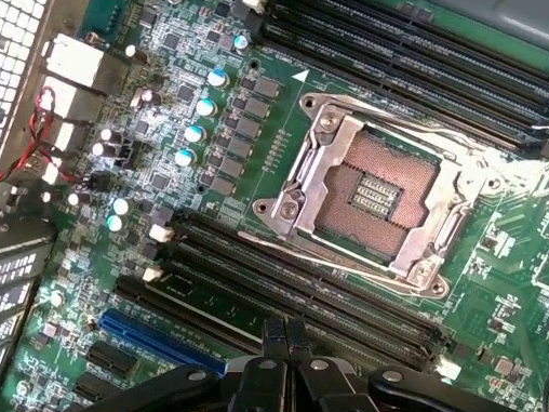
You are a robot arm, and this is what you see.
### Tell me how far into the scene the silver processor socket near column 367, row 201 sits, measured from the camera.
207 millimetres.

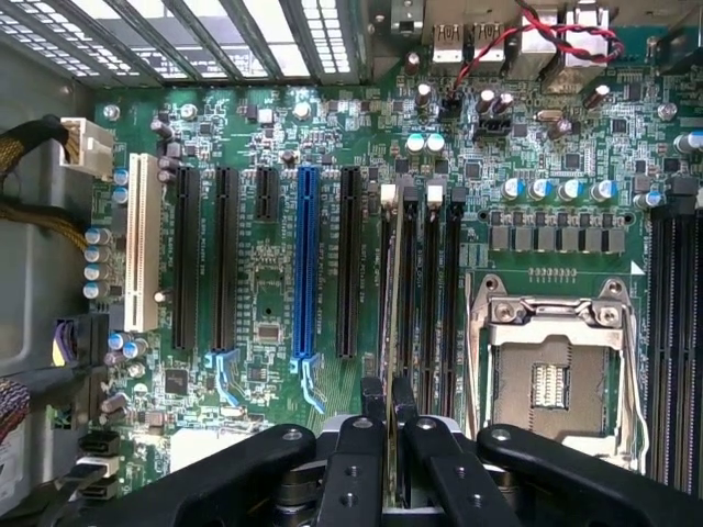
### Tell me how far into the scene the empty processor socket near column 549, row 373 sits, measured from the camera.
199 millimetres.

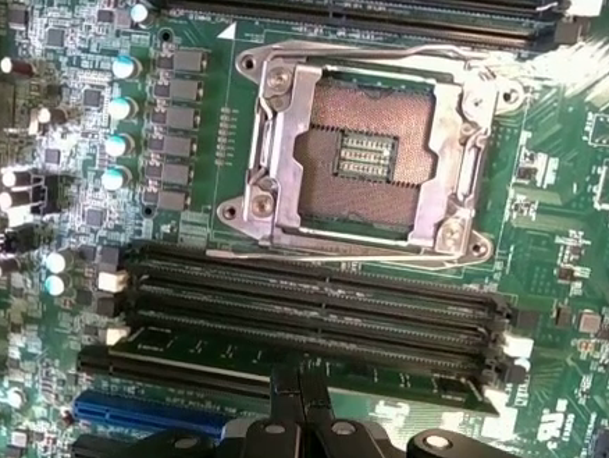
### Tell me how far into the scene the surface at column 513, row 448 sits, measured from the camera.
220 millimetres.

